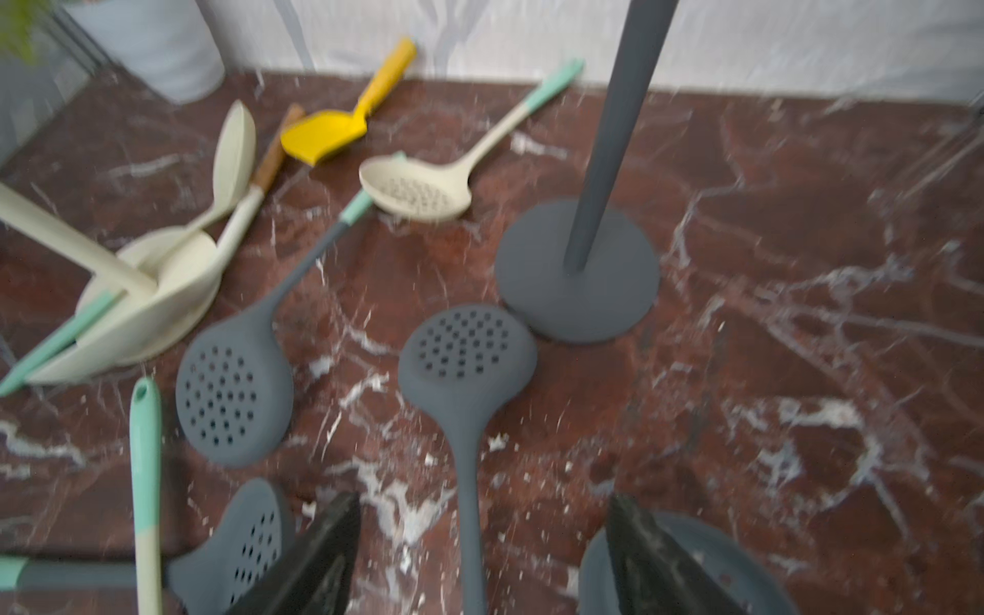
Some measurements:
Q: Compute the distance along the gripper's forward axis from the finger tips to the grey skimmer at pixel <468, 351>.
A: 5.5 inches
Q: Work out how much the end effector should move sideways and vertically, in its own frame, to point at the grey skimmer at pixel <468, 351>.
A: 0.4 inches left and 1.7 inches down
